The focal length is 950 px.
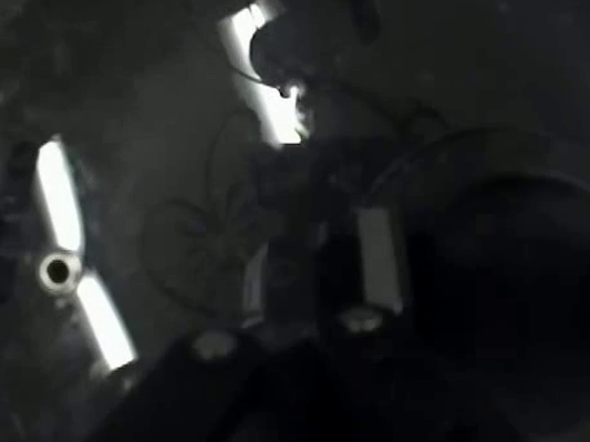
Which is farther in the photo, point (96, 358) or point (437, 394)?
point (96, 358)

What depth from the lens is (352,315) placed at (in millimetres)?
128

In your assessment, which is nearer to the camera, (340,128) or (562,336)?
(562,336)

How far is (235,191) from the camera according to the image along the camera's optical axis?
0.212 metres

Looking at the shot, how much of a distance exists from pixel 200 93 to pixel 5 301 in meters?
0.063

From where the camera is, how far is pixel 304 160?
21.1cm

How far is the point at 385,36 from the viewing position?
0.696 feet

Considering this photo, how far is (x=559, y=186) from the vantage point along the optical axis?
0.525 ft

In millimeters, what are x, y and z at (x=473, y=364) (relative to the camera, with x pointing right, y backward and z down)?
(29, -156, 23)

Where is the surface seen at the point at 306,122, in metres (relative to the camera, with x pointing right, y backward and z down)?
(0.003, -0.212, -0.022)

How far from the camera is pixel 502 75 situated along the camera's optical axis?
21.2cm

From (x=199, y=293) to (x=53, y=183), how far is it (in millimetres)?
40

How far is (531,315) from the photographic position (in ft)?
0.510

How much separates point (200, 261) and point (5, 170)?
0.155 ft

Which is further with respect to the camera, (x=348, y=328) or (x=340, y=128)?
(x=340, y=128)

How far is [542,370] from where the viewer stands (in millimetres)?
156

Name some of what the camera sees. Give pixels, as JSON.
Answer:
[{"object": "glass lid", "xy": [261, 73]}]

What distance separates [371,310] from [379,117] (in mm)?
90
